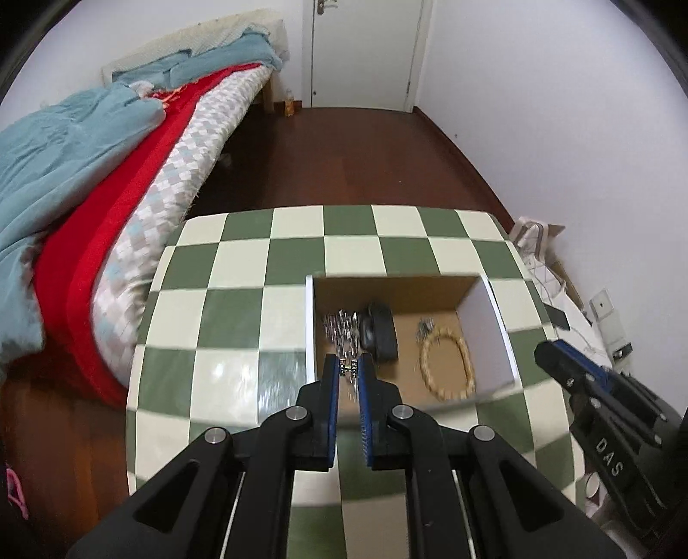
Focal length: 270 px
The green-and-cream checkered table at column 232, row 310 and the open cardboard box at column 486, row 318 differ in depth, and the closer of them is the open cardboard box.
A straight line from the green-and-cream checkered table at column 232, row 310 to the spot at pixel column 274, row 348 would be 6.9 cm long.
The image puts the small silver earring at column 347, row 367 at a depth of 24.7 cm.
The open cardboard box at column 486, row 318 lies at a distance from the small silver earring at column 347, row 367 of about 14.5 cm.
